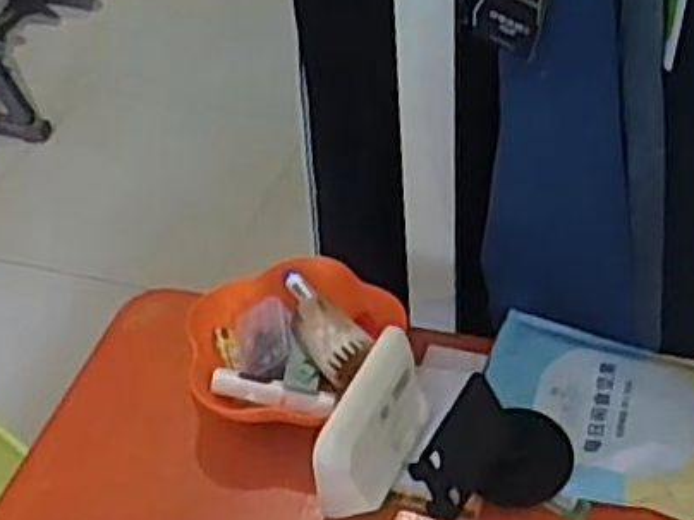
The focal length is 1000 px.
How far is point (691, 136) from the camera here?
26.85 inches

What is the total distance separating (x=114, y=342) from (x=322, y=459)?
0.285m

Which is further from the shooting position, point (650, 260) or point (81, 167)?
point (81, 167)

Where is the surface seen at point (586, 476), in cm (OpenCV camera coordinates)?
(19.5, 17.7, 80.4)

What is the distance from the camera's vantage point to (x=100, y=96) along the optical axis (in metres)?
2.433

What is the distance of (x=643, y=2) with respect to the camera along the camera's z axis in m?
0.625

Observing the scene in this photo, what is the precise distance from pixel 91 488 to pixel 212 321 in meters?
0.175

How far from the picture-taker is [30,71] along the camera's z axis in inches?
97.81

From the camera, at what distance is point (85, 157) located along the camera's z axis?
2.335 m

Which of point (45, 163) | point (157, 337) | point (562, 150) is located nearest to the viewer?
point (562, 150)

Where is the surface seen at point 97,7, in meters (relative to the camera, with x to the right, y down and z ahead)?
(-0.636, -0.646, 2.634)

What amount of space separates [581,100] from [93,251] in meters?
1.664

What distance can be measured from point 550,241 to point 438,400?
0.554ft

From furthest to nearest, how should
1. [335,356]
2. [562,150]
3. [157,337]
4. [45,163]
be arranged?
[45,163]
[157,337]
[335,356]
[562,150]

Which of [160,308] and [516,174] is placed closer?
[516,174]

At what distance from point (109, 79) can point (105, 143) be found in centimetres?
19.4

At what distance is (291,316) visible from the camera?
89.3 cm

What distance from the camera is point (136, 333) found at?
0.942 meters

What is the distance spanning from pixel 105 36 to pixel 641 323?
1989mm

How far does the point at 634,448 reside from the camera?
2.650ft

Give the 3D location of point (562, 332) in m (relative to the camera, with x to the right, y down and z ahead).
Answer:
(0.199, 0.067, 0.913)

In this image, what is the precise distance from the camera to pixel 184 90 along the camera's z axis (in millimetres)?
2427

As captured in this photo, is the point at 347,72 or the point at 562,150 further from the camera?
the point at 347,72
